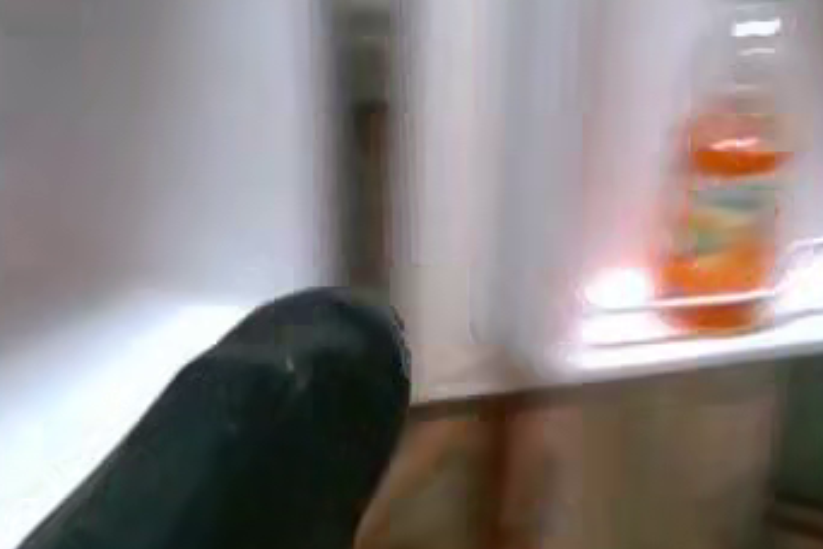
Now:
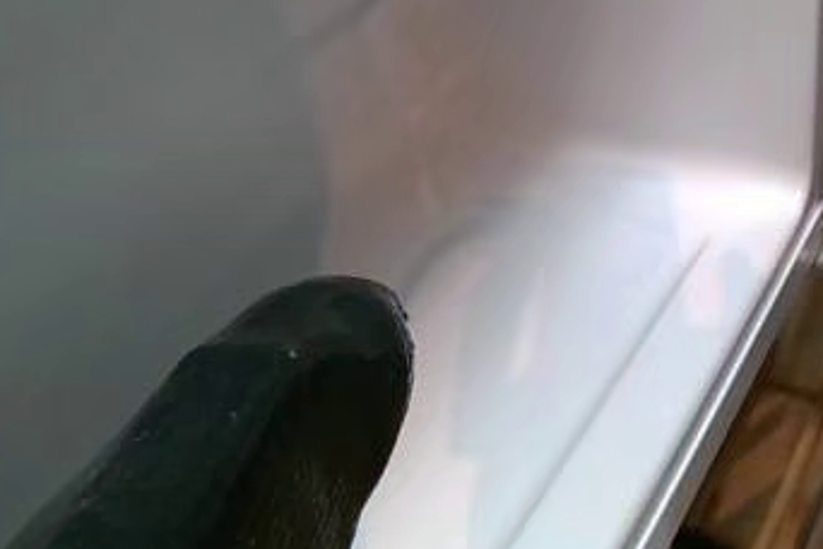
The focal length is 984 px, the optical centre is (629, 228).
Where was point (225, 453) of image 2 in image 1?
on the gripper
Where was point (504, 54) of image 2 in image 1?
out of view
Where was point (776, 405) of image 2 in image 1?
hidden
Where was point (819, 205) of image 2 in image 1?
hidden
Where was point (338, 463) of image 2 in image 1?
on the gripper
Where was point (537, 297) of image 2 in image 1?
out of view
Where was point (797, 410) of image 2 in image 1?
hidden
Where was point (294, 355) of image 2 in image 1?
on the gripper
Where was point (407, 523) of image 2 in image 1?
out of view
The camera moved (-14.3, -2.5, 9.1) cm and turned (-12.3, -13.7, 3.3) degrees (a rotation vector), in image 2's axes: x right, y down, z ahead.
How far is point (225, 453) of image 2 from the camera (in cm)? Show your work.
Same point in image 1: it moves with the camera, so can't triangulate
Depth by eye ~ 6.4 cm
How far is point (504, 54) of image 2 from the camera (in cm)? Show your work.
Same point in image 1: out of view, so can't triangulate
Depth by eye ~ 42.0 cm
